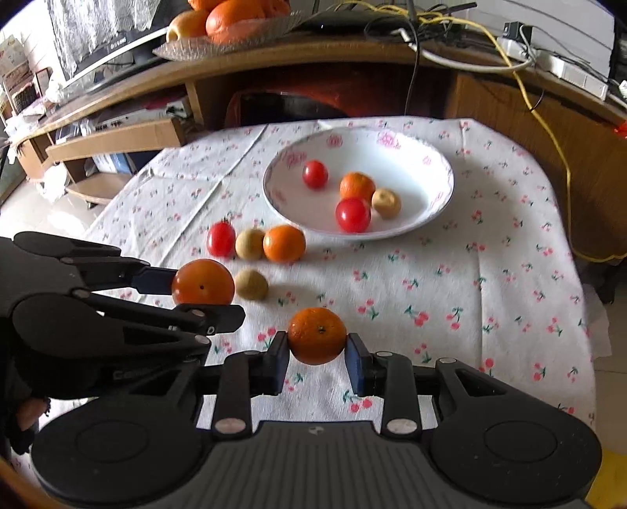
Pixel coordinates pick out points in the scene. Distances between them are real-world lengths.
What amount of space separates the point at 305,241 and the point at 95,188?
0.799 meters

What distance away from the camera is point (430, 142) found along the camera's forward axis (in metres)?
0.307

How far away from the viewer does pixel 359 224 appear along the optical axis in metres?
0.219

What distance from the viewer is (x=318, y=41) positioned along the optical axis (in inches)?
11.29

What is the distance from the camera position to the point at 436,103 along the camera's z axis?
1.406 ft

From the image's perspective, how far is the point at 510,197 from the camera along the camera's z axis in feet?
0.819

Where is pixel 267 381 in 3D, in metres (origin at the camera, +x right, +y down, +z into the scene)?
(-0.016, 0.037, 0.092)

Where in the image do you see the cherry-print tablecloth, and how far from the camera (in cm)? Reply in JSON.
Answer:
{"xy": [431, 282], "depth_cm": 21.0}

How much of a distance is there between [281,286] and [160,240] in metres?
0.153

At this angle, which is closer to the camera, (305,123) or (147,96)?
(305,123)

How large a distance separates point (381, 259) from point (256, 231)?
0.104 meters

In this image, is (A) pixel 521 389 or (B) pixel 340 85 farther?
(B) pixel 340 85

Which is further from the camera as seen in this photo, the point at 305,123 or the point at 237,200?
the point at 305,123

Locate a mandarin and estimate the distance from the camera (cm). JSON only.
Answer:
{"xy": [318, 341], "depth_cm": 12.8}

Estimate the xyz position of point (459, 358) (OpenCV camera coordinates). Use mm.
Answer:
(96, 57, 170)

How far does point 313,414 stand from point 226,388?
0.112 m

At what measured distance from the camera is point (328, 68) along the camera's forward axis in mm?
411

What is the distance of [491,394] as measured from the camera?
0.215ft

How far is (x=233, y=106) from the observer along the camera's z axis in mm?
419
